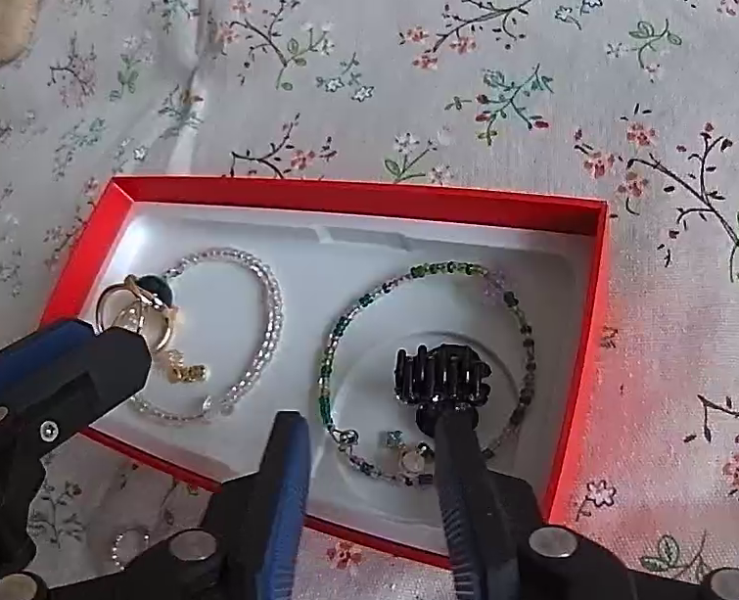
(1) Out of pixel <602, 582> and pixel <393, 360>, which one is the farther away?
Solution: pixel <393, 360>
(2) Out of pixel <613, 592> and pixel <241, 502>, which one is the farther away?
Solution: pixel <241, 502>
(3) Out of pixel <601, 250> and pixel <478, 260>, which one is the farther away?
Solution: pixel <478, 260>
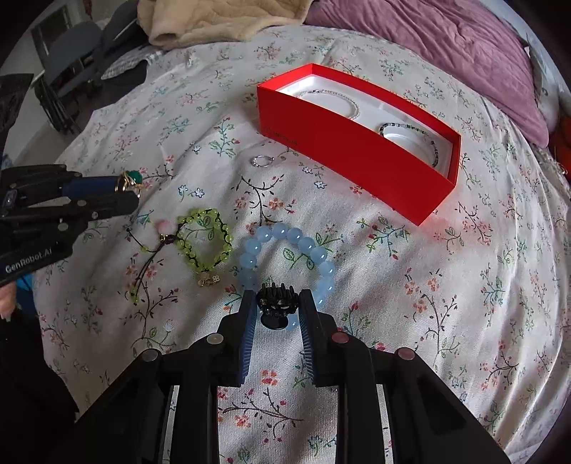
(4) Out of pixel <370, 165> and pixel <199, 146>, which one is the farther away?
Solution: pixel <199, 146>
(5) Out of pixel <425, 241> and pixel <242, 372>, which one is the farther away?
Solution: pixel <425, 241>
(6) Out of pixel <126, 350> and pixel <377, 203>, which one is the farther away?
Solution: pixel <377, 203>
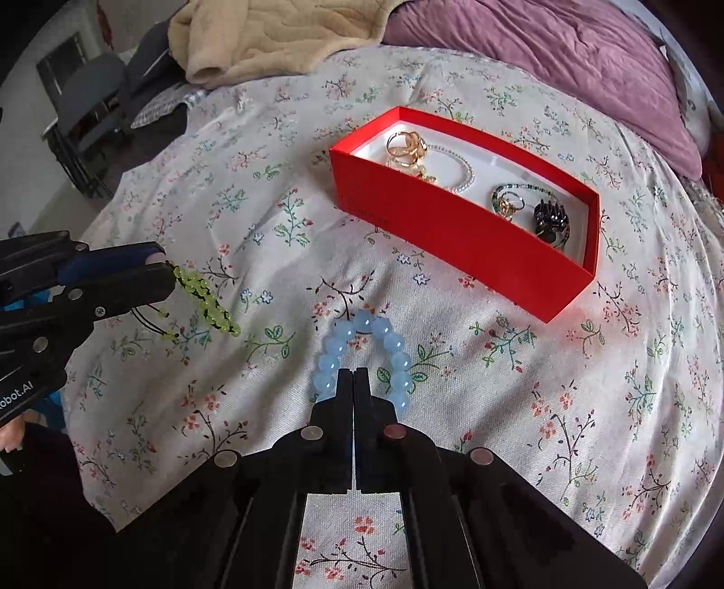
(7) Out of pixel <466, 222> and pixel <528, 109>, which one is the farther away?
Solution: pixel <528, 109>
(8) Out of pixel <362, 113> and pixel <468, 382>, which one is the farther away?
Solution: pixel <362, 113>
(9) Out of pixel <166, 393> and pixel <382, 147>, which one is the farther away?
Solution: pixel <382, 147>
